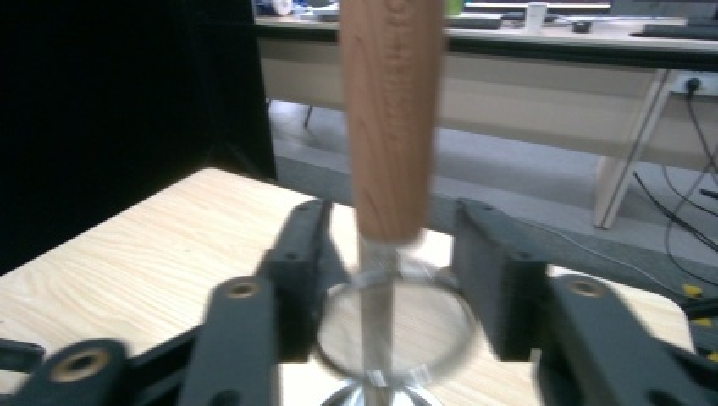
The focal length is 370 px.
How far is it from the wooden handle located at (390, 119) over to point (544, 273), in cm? Somewhere around 4.3 cm.
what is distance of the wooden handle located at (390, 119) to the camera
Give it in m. 0.079 m, roughly.
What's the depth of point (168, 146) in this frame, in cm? Its depth is about 129.5 cm.
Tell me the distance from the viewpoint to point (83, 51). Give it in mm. Around 1003 mm.
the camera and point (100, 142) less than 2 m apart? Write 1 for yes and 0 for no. 1
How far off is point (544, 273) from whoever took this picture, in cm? Roughly 7.0 cm from the viewpoint.
